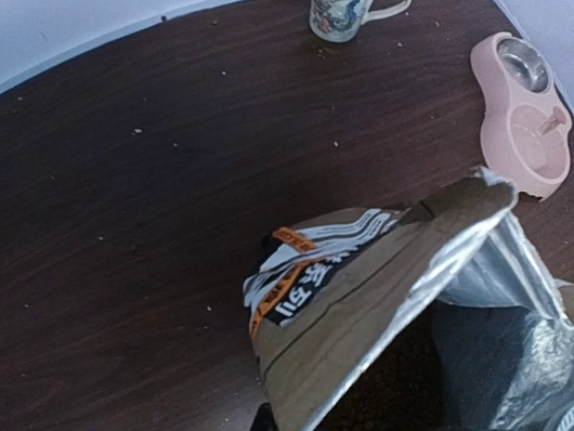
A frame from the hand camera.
Comparing how far the surface at (73, 48) and the surface at (120, 425) are from the camera, the nearer is the surface at (120, 425).
Comparing how far the surface at (225, 44) and the surface at (29, 252) are from the camera, the nearer is the surface at (29, 252).
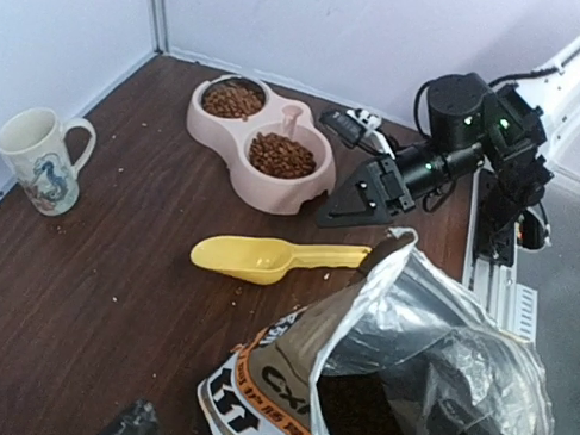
Comparing how far the surface at (78, 248) and the surface at (197, 196) are from the camera, the nearer is the surface at (78, 248).
Comparing how far the surface at (164, 5) and the surface at (245, 305) are from the camera, the nearer is the surface at (245, 305).
